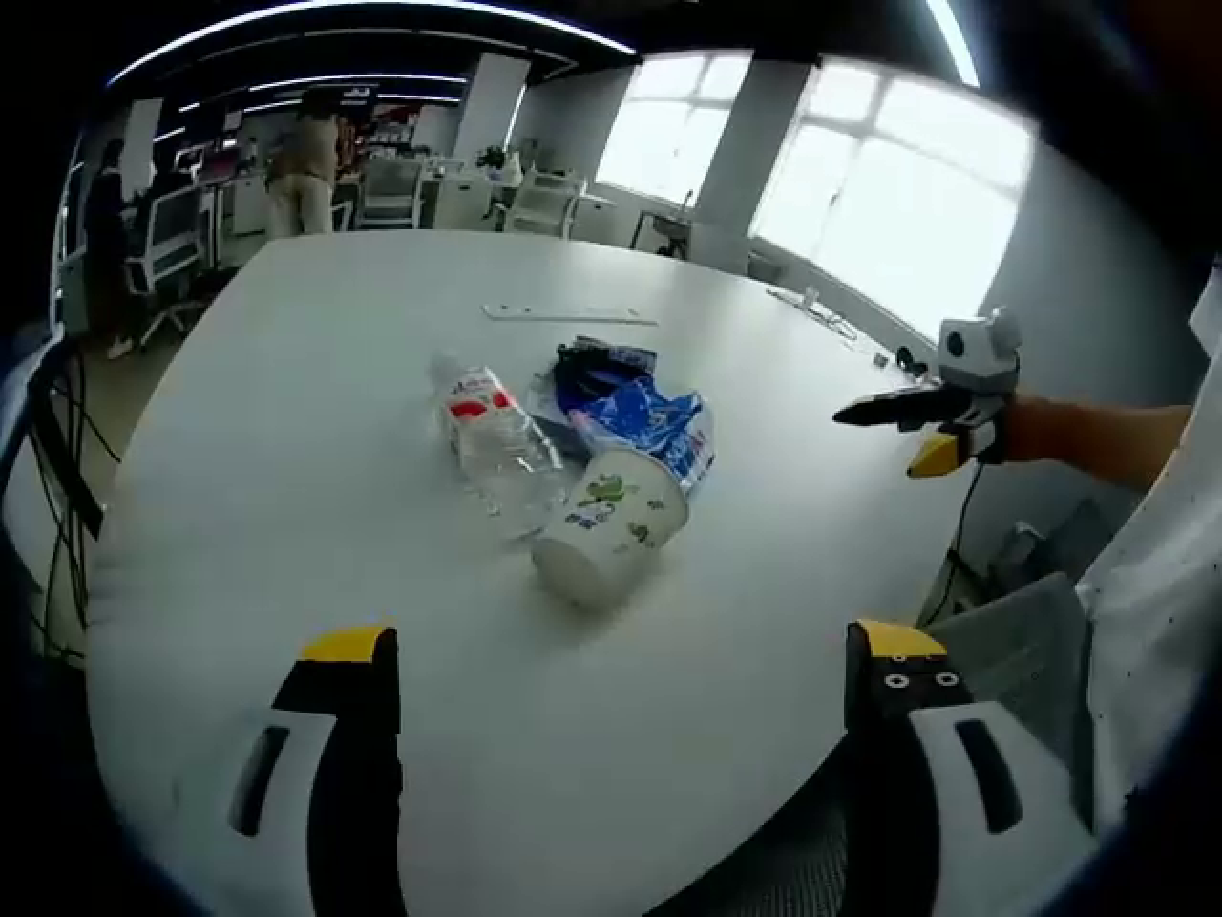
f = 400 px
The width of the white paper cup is 5.6 cm.
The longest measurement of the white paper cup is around 9.9 cm.
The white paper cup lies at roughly 21.8 cm from the camera.
